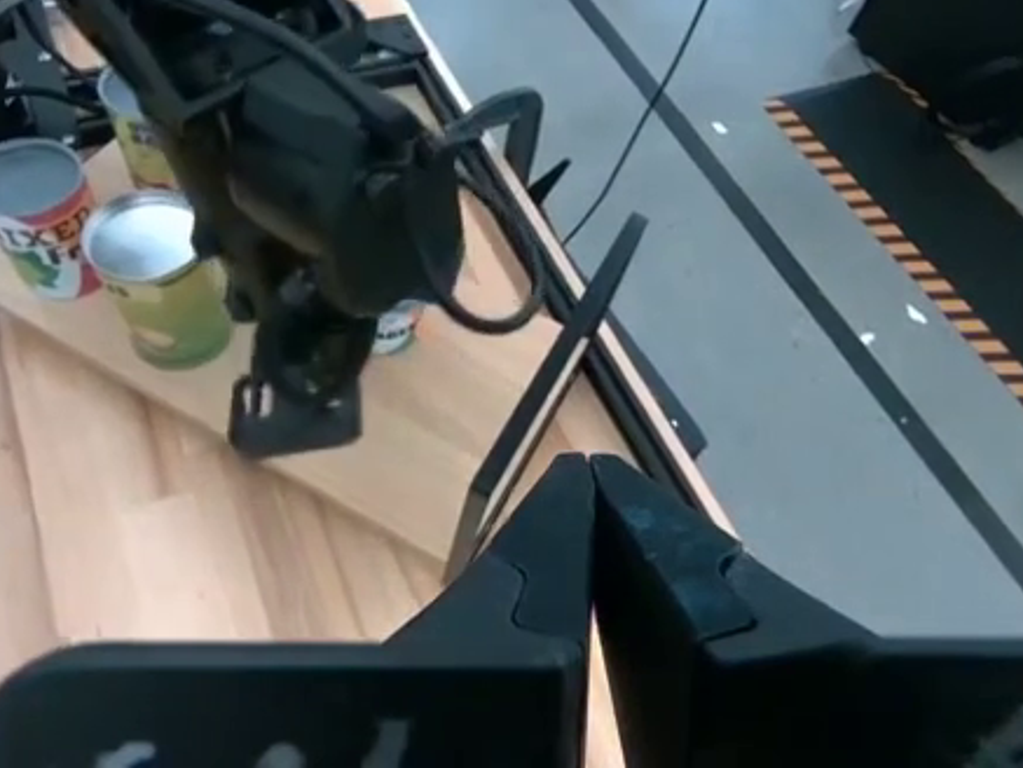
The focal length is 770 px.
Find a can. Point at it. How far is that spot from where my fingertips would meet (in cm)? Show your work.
Where the fingertips would meet: pixel (596, 482), depth ≈ 10.9 cm
Can: pixel (158, 277), depth ≈ 42.6 cm
Ahead = object depth − fingertip depth = 42.6 − 10.9 = 31.7 cm
Right of the fingertips ≈ -21.5 cm
Down from the fingertips ≈ -6.0 cm
Straight-line distance = √(ahead² + right² + down²) = √(31.7² + (-21.5)² + (-6.0)²) = 38.8 cm
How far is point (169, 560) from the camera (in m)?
0.480
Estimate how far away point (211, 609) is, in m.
0.470
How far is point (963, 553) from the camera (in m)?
1.546
